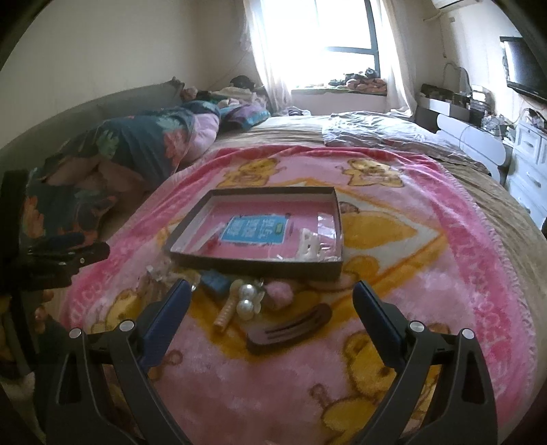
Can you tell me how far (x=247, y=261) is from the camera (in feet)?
0.962

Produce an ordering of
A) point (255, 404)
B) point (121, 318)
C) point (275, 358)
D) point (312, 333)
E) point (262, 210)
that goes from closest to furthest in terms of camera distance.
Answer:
point (255, 404) → point (275, 358) → point (312, 333) → point (121, 318) → point (262, 210)

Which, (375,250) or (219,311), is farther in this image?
(375,250)

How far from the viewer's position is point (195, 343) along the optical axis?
0.223 meters

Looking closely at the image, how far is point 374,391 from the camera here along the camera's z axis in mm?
148

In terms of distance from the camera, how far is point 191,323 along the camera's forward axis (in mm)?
247

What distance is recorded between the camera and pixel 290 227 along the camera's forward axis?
1.302 ft

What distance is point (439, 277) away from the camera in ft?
0.814

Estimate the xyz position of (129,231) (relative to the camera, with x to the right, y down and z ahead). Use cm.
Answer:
(-39.3, 1.7, 48.4)

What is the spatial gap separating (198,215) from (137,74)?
6.581 ft

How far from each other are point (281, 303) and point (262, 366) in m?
0.083

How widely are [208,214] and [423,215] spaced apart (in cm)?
49.5

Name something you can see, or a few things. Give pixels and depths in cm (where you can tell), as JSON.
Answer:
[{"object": "white clip", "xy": [309, 246], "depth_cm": 31.6}, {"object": "window", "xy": [342, 24]}, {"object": "shallow dark box", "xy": [254, 265], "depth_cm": 29.6}, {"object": "pink pompom", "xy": [280, 294], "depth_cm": 25.0}, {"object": "small blue box", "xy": [215, 282], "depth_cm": 28.4}, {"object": "brown hair clip", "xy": [291, 328], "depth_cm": 23.0}]

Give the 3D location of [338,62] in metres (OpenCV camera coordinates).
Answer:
(0.965, -2.313, 2.219)

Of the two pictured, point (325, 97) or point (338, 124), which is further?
point (325, 97)

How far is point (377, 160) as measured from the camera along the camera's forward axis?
641mm

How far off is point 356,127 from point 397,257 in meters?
1.035

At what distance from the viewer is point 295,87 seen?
244.6cm
